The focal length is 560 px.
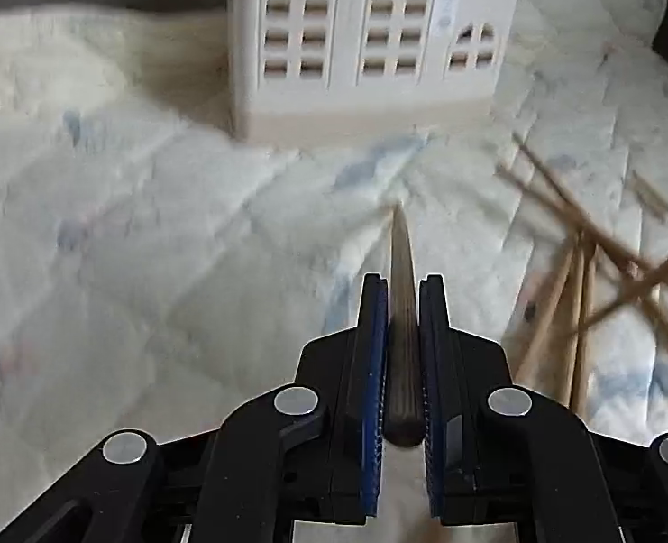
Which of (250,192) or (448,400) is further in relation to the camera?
(250,192)

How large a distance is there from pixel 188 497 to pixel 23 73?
14.87 inches

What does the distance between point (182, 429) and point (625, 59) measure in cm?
54.3

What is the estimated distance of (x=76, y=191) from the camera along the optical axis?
30.0 centimetres

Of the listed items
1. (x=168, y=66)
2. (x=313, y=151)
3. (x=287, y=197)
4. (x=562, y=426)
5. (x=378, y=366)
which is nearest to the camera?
(x=562, y=426)

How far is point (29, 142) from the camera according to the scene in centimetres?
33.0

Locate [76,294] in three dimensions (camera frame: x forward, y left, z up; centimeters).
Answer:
(24.9, 12.4, -1.6)

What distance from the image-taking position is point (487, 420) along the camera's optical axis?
8.0cm

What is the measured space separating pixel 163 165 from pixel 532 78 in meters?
0.32

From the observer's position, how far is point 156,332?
0.783ft

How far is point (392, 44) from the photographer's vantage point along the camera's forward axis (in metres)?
0.32

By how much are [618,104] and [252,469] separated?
469 millimetres

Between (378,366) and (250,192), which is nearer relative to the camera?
(378,366)

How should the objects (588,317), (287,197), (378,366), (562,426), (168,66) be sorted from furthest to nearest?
(168,66)
(287,197)
(588,317)
(378,366)
(562,426)

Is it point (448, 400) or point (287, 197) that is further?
point (287, 197)

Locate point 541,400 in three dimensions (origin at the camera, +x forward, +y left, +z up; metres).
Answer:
(0.081, -0.031, -0.021)

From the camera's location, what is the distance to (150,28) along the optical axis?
1.151ft

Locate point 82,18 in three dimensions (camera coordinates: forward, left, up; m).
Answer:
(0.338, 0.186, 0.168)

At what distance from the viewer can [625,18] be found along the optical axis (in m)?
0.49

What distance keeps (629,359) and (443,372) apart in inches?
7.50

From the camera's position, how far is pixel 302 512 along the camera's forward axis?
0.07 meters

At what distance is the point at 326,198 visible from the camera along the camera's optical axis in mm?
314

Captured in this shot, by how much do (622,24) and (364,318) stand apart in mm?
555
